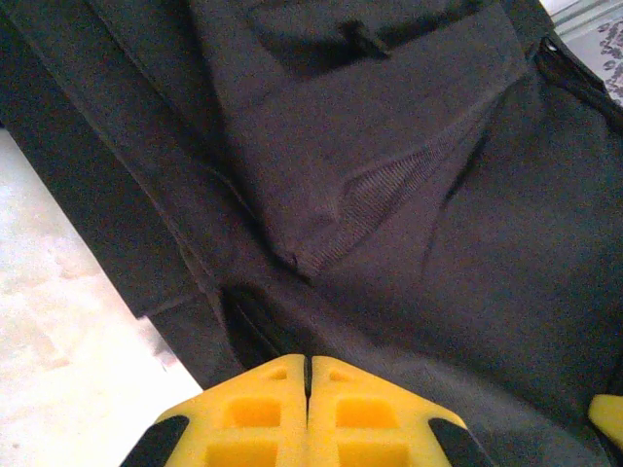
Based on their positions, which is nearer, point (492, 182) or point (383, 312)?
point (383, 312)

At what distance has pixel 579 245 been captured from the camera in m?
0.245

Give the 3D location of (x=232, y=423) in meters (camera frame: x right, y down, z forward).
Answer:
(-0.014, 0.035, 0.071)

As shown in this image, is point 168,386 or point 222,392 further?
point 168,386

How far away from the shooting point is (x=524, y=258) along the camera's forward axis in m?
0.231

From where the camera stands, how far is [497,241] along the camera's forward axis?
0.746 feet

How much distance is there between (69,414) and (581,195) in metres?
0.333

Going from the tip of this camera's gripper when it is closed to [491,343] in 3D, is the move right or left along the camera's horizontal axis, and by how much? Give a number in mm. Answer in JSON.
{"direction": "right", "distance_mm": 100}

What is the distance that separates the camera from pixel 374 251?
0.597 ft

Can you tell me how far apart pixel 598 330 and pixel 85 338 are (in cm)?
29.6

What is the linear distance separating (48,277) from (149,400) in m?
0.086

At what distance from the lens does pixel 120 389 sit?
20.6 cm

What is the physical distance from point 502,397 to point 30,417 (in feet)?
0.772

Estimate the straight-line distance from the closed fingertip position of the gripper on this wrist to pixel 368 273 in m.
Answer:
0.091

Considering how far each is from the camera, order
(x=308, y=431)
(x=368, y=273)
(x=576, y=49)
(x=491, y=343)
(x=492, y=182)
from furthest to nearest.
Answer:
(x=576, y=49), (x=492, y=182), (x=491, y=343), (x=368, y=273), (x=308, y=431)

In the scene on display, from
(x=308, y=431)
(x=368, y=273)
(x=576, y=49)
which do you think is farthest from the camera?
(x=576, y=49)

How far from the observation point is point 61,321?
7.65 inches

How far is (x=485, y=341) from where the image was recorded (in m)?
0.205

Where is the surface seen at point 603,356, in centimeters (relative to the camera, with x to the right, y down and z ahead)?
(17.7, 7.1, 22.5)

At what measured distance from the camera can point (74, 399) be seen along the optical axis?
0.194 m

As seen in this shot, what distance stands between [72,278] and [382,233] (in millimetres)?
161

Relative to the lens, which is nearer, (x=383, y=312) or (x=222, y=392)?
(x=222, y=392)

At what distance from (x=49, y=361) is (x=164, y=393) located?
62 mm

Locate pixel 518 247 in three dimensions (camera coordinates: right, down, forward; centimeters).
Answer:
(13.0, 0.7, 23.1)

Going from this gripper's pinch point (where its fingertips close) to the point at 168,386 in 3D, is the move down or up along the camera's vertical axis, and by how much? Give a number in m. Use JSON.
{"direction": "down", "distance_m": 0.053}

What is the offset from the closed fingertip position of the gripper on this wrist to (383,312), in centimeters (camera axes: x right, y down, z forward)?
(3.6, 0.1, 8.6)

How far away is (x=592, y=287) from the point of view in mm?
240
